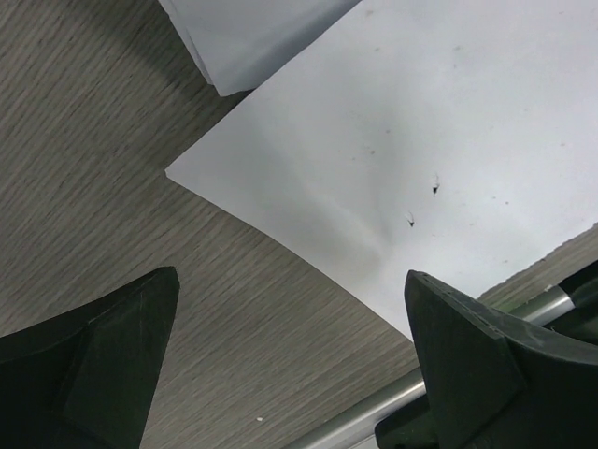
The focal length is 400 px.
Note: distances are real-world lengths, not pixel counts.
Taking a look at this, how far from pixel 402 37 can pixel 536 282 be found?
13.0cm

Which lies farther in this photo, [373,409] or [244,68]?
[373,409]

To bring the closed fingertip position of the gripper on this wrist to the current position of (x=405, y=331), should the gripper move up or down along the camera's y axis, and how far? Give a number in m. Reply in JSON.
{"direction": "down", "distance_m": 0.035}

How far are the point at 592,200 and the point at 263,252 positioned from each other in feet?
0.47

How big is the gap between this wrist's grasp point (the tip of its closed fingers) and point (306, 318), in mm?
55

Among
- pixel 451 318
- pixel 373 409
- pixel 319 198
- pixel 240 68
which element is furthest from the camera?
pixel 373 409

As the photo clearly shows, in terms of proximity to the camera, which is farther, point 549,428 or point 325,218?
point 325,218

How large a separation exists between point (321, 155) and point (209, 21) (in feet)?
0.20

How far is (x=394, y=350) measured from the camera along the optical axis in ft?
0.68

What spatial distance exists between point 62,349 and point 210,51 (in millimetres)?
105

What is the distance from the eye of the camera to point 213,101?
0.15 m

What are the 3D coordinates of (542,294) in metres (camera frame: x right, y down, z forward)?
(0.117, 0.034, 0.194)

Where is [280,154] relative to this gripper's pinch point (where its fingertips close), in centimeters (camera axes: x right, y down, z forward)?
(-0.3, -4.6, 0.8)

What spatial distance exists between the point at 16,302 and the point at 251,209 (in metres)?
0.12

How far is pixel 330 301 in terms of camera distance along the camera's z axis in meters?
0.19

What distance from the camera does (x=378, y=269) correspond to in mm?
184

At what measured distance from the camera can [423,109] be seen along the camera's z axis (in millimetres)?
150

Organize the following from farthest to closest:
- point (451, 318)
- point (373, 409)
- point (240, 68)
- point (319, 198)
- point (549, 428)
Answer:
1. point (373, 409)
2. point (319, 198)
3. point (240, 68)
4. point (451, 318)
5. point (549, 428)

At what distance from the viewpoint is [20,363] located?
6.4 cm

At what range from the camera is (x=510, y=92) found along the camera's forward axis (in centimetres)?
14.7

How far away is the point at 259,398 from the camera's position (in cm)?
22.3

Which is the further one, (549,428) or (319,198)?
(319,198)

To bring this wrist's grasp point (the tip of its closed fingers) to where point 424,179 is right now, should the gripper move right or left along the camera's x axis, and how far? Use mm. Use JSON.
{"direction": "right", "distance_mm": 55}

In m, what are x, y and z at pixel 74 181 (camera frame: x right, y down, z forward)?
(-0.090, -0.017, 0.160)

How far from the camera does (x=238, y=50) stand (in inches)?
5.46

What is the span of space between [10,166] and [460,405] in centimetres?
17.7

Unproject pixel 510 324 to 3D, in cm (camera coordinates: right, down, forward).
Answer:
(4.8, 2.3, 9.1)
